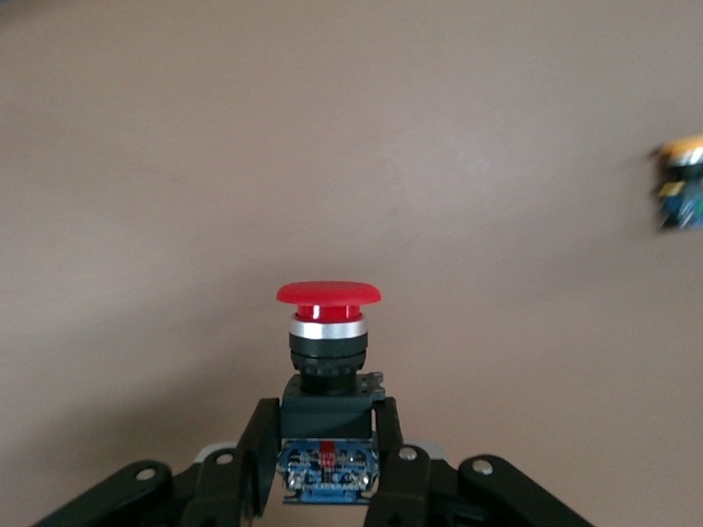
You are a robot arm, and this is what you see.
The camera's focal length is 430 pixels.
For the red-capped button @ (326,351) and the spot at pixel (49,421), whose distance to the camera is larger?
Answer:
The spot at pixel (49,421), I'd say.
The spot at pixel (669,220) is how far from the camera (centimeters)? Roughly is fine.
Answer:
The depth is 40 centimeters.
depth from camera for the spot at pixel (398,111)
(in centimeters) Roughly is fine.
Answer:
The spot at pixel (398,111) sits about 39 centimeters away.
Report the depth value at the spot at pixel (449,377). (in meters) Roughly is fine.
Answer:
Roughly 0.42 meters from the viewpoint.
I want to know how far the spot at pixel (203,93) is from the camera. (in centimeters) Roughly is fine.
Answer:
I'd estimate 39 centimeters.
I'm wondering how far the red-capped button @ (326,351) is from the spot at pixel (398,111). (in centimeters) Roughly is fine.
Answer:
Just about 30 centimeters.
